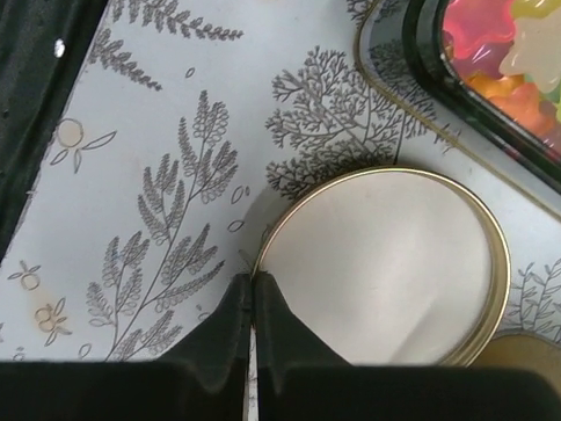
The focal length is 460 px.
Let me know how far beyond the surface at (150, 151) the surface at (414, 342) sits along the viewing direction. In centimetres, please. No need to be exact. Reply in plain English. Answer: Around 3 centimeters, I think.
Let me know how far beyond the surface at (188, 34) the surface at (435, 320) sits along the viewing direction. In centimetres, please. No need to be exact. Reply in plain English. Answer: Around 3 centimeters, I think.
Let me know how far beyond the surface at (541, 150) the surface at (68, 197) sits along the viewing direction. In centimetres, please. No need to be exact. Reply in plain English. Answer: Around 4 centimeters, I think.
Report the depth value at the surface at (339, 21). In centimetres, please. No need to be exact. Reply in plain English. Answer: 13 centimeters or so.
